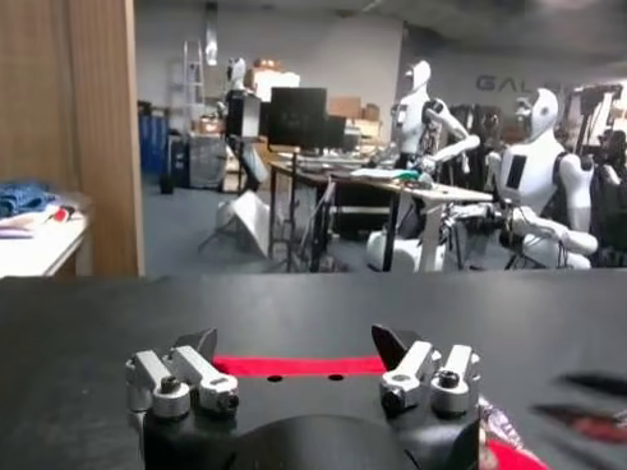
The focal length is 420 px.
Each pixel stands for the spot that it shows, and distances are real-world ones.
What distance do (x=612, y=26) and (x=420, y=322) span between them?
7.401 meters

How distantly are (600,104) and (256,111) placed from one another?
2.031 m

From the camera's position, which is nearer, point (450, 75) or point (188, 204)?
point (188, 204)

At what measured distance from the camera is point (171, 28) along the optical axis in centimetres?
664.1

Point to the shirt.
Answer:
(293, 367)

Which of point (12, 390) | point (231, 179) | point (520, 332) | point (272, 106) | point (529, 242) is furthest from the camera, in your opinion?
point (231, 179)

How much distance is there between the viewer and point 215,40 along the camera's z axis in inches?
266.68

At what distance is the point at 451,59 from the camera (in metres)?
6.601

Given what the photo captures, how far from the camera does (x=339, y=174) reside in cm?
235.5

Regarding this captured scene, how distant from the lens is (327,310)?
588mm

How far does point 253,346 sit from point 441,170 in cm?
283.8

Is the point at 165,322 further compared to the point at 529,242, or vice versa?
the point at 529,242

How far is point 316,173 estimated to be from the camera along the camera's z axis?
8.347 feet

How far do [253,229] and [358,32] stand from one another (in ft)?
15.508

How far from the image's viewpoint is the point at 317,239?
96.21 inches

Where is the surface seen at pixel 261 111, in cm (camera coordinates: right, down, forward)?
(-38.5, -89.3, 302.9)

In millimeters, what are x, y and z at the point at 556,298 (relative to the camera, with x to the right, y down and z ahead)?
(396, 104, 717)

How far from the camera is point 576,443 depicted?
1.246 ft
